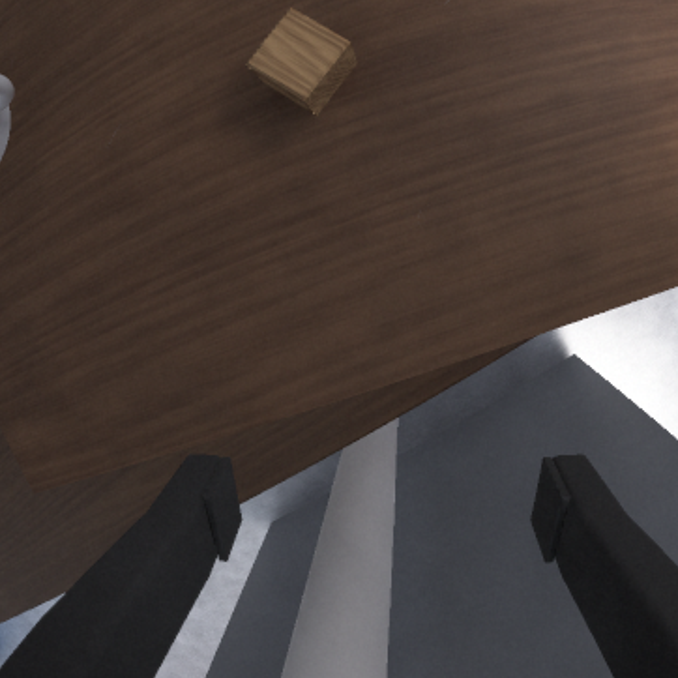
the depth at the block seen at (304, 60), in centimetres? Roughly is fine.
19 centimetres
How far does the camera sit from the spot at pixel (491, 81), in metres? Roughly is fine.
0.21 metres
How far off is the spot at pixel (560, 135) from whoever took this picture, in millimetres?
213 millimetres
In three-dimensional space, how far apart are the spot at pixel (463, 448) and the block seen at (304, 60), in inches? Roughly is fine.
34 inches
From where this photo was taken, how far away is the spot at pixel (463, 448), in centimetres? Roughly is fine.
94 centimetres
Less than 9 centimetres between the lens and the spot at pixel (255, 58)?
No
